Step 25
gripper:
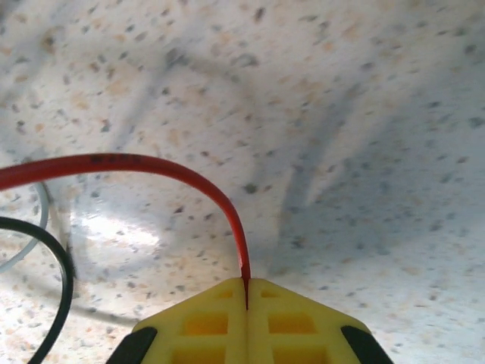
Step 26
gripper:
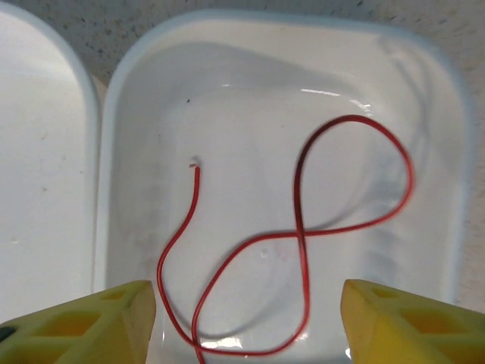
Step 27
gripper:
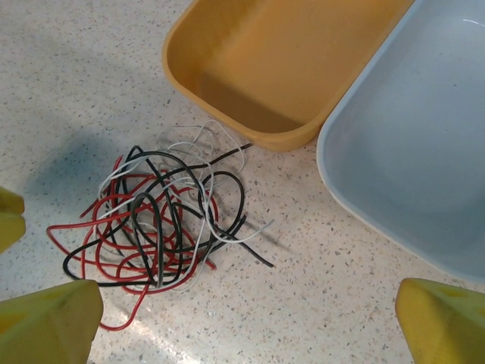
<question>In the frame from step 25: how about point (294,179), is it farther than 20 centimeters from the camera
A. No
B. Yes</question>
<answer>A. No</answer>
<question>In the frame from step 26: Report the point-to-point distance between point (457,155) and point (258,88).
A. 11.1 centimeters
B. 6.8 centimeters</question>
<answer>A. 11.1 centimeters</answer>
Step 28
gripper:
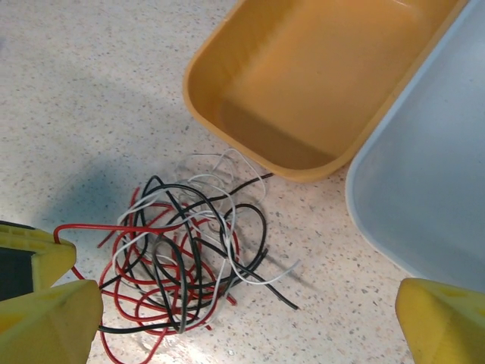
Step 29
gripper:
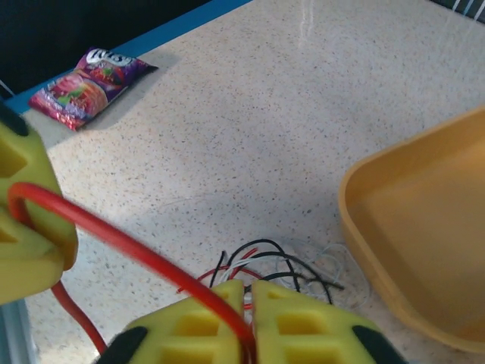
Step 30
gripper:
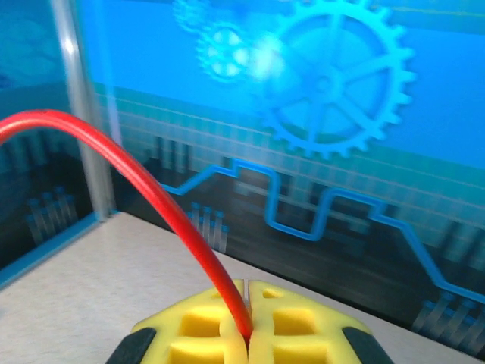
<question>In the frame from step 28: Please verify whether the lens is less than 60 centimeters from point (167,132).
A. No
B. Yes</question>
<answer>B. Yes</answer>
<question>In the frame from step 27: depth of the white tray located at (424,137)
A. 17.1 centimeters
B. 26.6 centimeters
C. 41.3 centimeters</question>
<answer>B. 26.6 centimeters</answer>
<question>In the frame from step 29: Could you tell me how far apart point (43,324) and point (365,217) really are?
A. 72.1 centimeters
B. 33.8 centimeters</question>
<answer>B. 33.8 centimeters</answer>
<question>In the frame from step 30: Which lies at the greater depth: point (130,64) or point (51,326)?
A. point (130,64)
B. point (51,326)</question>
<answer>A. point (130,64)</answer>
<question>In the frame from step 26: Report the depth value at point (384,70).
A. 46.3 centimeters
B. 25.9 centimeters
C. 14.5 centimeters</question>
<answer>C. 14.5 centimeters</answer>
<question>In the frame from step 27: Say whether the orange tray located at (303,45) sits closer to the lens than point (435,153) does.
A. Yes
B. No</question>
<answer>B. No</answer>
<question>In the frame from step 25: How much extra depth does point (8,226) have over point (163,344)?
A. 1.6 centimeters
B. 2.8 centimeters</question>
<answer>B. 2.8 centimeters</answer>
